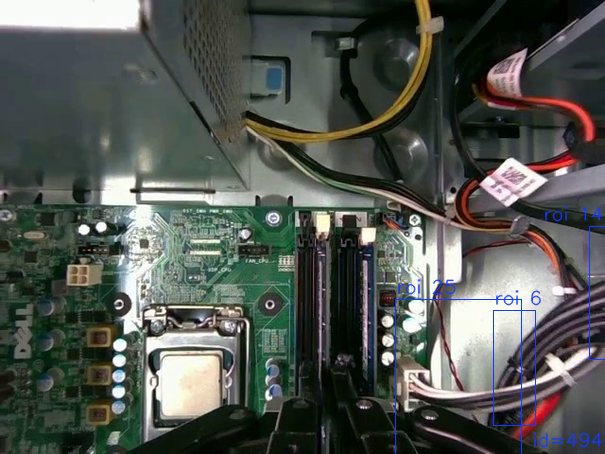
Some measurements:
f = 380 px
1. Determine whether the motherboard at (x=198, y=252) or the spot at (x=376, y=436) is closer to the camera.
the spot at (x=376, y=436)
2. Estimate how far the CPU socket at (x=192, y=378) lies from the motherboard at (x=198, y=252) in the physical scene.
about 6.1cm
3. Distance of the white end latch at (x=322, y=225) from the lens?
about 17.7cm
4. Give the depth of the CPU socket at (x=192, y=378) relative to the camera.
about 18.0cm
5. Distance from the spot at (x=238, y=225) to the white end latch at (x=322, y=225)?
about 4.4cm
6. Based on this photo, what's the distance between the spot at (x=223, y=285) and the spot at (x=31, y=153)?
about 9.9cm
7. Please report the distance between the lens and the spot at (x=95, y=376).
about 17.7cm
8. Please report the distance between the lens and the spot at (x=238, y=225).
about 19.0cm
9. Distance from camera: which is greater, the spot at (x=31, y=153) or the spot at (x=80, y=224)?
the spot at (x=80, y=224)
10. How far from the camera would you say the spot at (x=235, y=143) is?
about 14.5cm
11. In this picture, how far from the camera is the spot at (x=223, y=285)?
about 18.8cm
